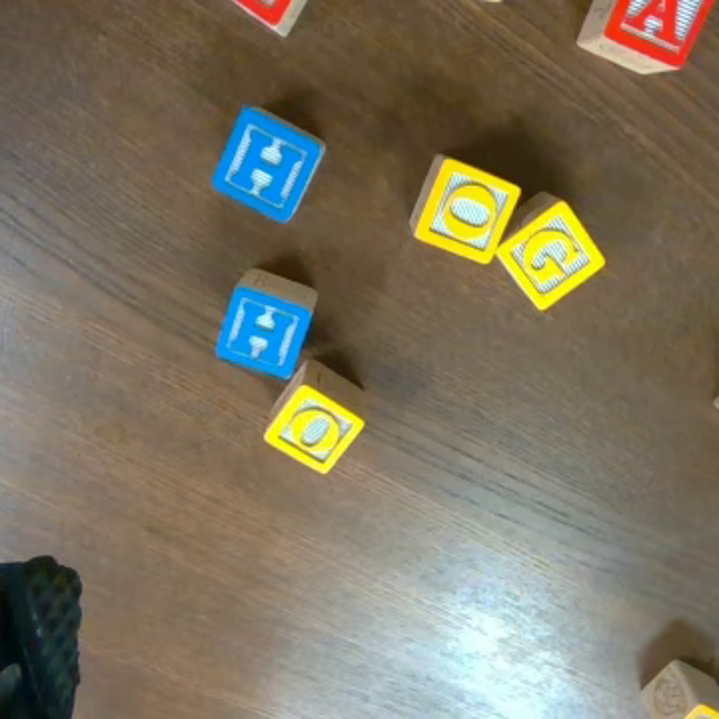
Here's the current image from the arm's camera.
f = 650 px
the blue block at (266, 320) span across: 3 cm.
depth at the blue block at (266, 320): 24 cm.
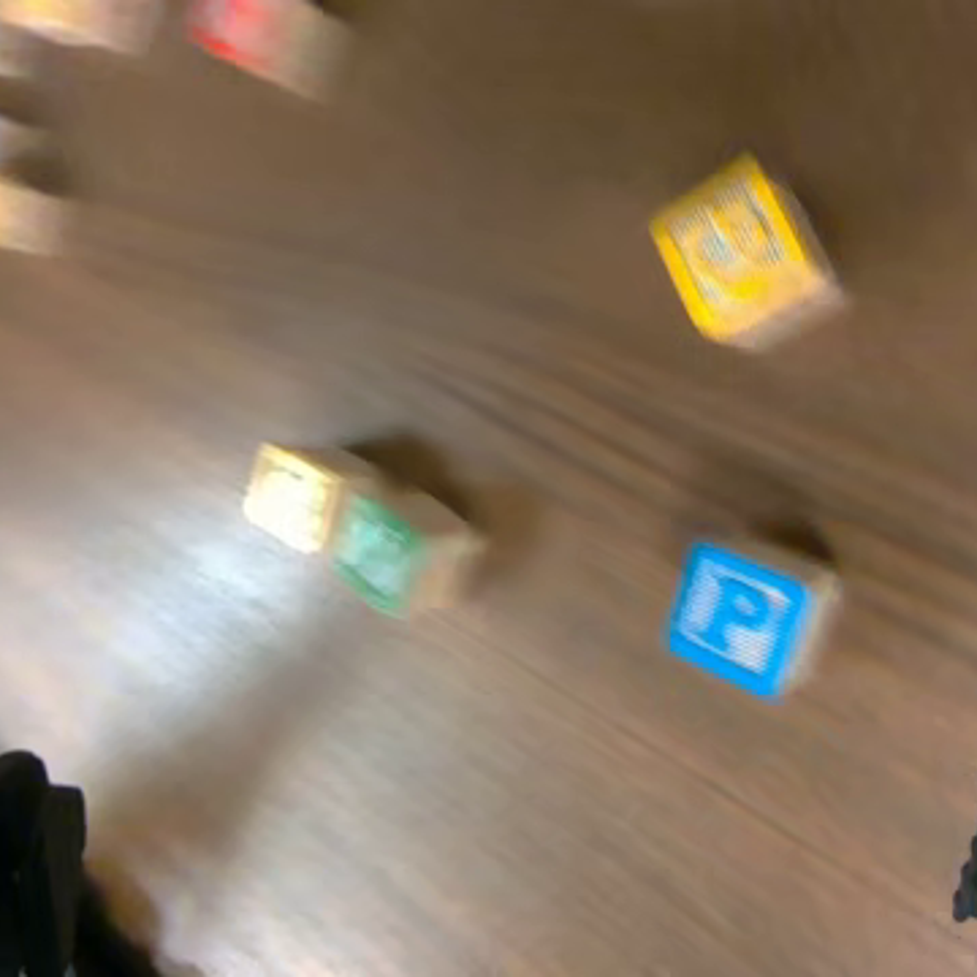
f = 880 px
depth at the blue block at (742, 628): 21 cm.
